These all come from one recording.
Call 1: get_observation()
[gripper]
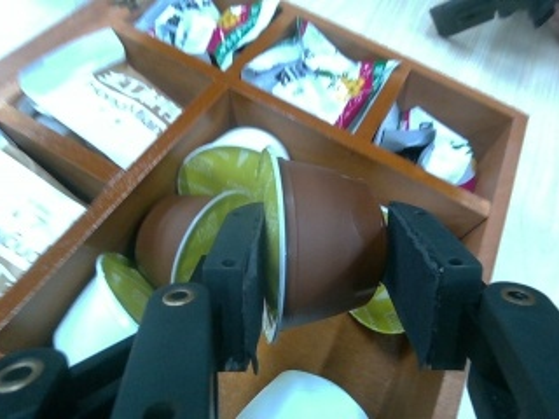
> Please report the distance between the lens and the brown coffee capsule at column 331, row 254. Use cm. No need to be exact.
9
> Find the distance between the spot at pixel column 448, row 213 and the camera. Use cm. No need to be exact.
15
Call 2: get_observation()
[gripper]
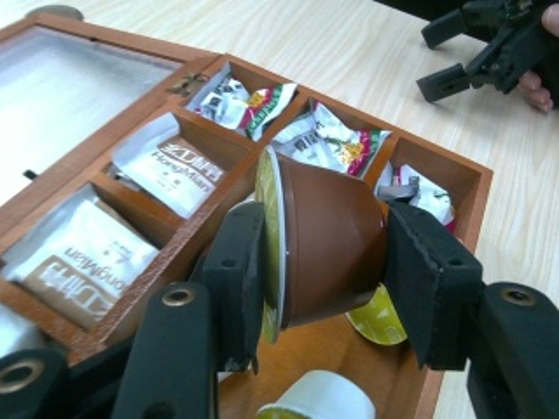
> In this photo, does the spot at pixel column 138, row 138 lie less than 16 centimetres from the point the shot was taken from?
nope
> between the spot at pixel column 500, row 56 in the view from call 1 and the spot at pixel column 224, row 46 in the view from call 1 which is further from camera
spot at pixel column 500, row 56 in the view from call 1
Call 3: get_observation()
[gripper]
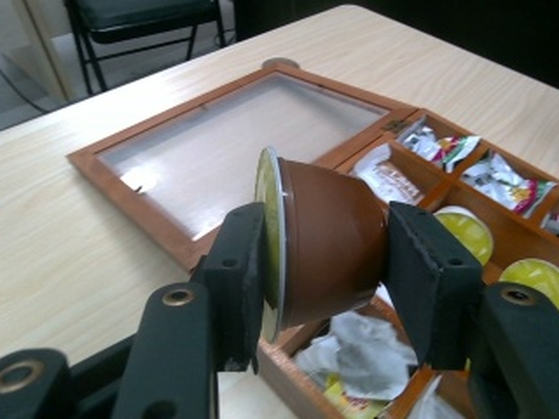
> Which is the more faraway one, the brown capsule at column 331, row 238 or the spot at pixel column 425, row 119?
spot at pixel column 425, row 119
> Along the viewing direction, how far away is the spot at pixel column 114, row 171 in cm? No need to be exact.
31
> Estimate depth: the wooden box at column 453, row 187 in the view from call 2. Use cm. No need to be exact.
24
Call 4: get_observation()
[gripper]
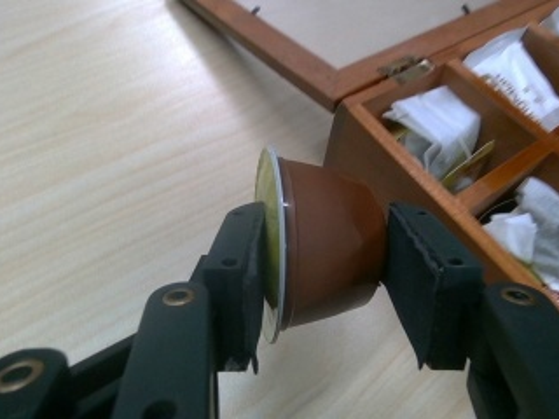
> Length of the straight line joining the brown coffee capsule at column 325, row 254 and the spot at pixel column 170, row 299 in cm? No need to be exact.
4
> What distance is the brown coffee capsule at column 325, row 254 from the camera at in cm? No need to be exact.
9
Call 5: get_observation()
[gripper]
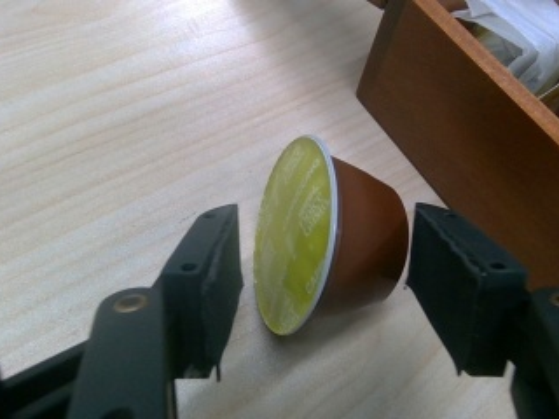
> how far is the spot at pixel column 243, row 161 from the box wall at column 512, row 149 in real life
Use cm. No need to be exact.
9
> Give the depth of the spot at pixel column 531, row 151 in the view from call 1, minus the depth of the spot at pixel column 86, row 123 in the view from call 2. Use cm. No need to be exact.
-4
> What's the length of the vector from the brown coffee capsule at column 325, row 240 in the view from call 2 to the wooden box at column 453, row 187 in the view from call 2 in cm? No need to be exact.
18
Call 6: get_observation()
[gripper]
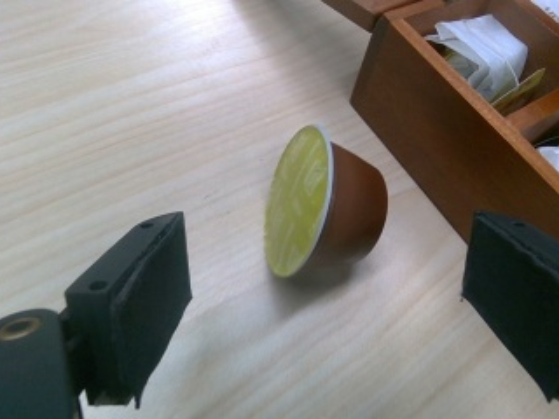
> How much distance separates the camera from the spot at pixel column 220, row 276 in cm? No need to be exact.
15
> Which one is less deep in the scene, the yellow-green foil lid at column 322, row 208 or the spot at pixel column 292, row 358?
yellow-green foil lid at column 322, row 208
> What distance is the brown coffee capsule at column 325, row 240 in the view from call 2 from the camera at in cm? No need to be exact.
9
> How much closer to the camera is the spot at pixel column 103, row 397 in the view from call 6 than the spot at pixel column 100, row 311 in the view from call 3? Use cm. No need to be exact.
19
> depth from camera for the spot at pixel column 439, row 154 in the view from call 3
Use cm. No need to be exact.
31
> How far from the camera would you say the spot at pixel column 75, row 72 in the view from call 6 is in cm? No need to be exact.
18
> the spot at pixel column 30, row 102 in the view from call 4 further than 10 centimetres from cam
yep
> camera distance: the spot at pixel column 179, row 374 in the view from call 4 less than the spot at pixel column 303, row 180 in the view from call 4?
yep
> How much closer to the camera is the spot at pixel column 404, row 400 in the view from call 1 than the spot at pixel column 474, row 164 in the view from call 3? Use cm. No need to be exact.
17
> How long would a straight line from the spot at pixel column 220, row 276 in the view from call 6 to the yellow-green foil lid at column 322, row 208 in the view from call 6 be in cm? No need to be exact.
6
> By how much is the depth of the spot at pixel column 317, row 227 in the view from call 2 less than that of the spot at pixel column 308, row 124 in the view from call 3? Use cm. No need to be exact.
31
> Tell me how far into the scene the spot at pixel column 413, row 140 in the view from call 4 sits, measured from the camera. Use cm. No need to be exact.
17
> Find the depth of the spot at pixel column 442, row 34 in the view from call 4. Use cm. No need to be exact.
19
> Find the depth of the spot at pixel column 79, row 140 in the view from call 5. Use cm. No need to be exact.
14
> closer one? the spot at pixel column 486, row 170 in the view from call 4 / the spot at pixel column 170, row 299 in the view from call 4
spot at pixel column 170, row 299 in the view from call 4
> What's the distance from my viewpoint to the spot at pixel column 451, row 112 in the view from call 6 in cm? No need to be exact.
14
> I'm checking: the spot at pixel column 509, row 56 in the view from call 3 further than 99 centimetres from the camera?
nope
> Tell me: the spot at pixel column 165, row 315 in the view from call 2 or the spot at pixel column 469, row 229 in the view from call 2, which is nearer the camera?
spot at pixel column 165, row 315 in the view from call 2
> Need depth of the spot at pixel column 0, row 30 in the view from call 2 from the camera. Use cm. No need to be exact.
31
